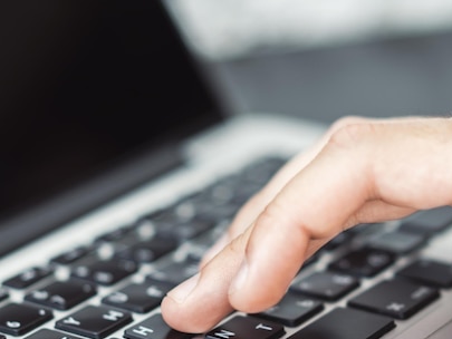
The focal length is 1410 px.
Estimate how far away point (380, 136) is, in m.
0.33
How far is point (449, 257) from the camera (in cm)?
38.6
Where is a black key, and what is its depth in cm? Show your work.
Pixel: (395, 299)
Edge pixels: (348, 301), (439, 294)
Span in the image = √((439 - 348)² + (301 - 294)²) = 91 px
Physical span ≈ 2.3 cm
Depth = focal length · physical span / span in the image = 1410 · 2.3 / 91 = 35.6 cm
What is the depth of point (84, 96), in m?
0.44
